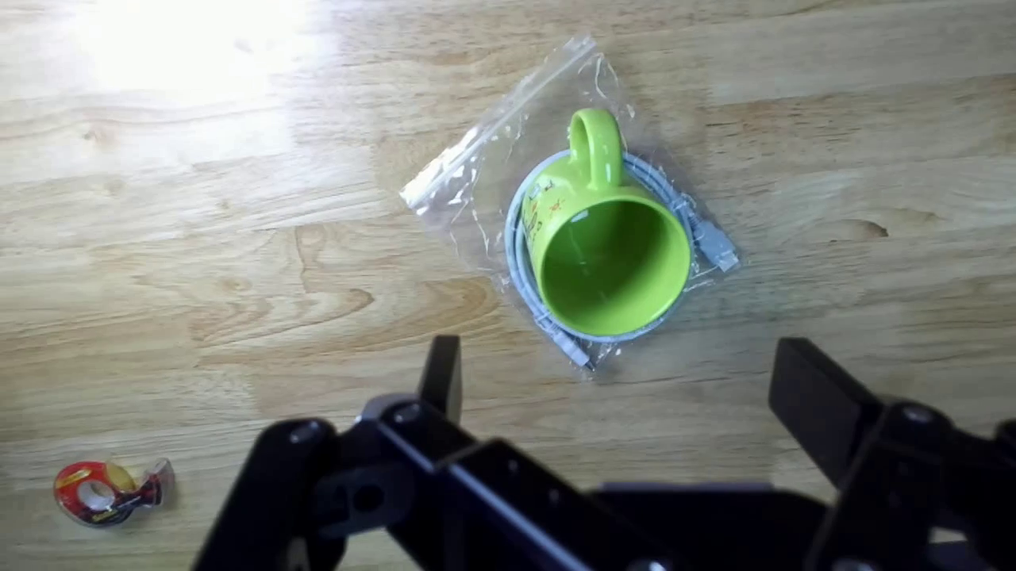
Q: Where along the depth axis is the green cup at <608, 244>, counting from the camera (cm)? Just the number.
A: 41.0
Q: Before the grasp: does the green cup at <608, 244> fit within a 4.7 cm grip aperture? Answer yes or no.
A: No.
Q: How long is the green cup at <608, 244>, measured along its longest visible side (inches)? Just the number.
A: 4.6
